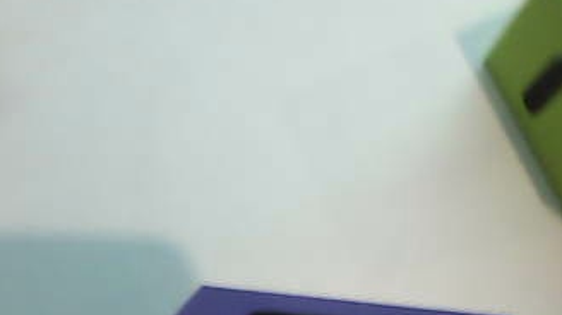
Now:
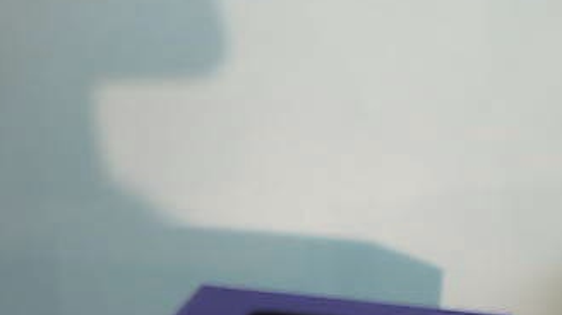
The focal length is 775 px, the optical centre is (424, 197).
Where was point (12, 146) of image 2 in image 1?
[41, 131]
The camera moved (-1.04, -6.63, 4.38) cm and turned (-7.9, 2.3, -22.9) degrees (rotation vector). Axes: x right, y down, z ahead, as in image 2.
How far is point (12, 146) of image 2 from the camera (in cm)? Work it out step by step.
Match in image 1: (41, 131)
Lens distortion: small
Without the rotation = (41, 131) rotated by (7.9, -2.3, 22.9) degrees = (69, -138)
Disparity in y = -138 - 146 = -284 px
Pixels from centre = -138 - 197 = -335 px
Depth = (focal length * move down - pixels from centre * move ahead) / disparity = (775 * (-6.63) - (-335) * 4.38) / (-284) = (-5138.25 - (-1467.3)) / (-284) = -3670.95 / (-284) = 12.9 cm
